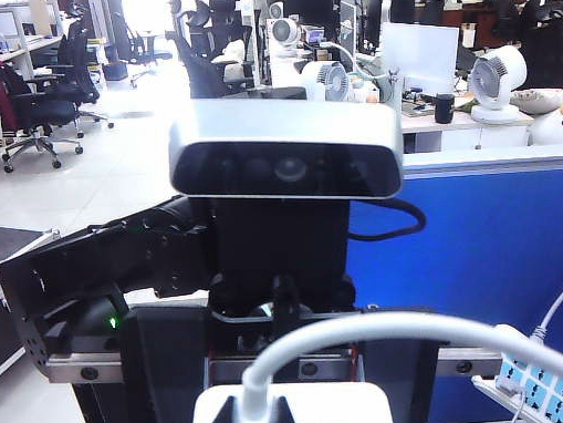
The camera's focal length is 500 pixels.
distance from camera to the point at (x=544, y=109)? Report lengths in feet. Format: JSON
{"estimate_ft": 6.9}

Depth estimate for the point at (x=472, y=160), please. Report lengths in feet. Format: JSON
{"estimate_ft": 2.0}

how far away is the point at (x=425, y=127) from the point at (x=544, y=109)
Report lengths in feet. Format: JSON
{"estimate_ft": 1.7}

How far back from the lens is the point at (x=425, y=127)? Report lengths in feet. Format: JSON
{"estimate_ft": 7.0}

Depth check: is the point at (x=49, y=27) in front of the point at (x=31, y=411) from the camera's point of view? Format: JSON
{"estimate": false}

camera distance: the point at (x=449, y=45) less than the point at (x=506, y=421)? Format: JSON
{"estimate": false}

